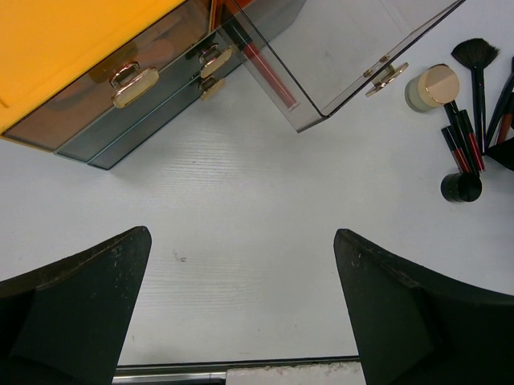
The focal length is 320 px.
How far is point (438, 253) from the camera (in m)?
0.483
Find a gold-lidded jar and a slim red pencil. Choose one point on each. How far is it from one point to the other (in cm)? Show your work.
Gold-lidded jar: pixel (434, 86), depth ≈ 43.8 cm
Slim red pencil: pixel (269, 72), depth ≈ 26.0 cm
Offset in the image plane ≈ 24.7 cm
Depth offset = 43.8 - 26.0 = 17.8 cm
Distance = sqrt(offset in the image plane^2 + depth offset^2) = sqrt(24.7^2 + 17.8^2) = 30.4 cm
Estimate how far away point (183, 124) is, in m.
0.421
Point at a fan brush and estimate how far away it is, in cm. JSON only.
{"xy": [475, 52], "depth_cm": 49.6}
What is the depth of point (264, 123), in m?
0.440
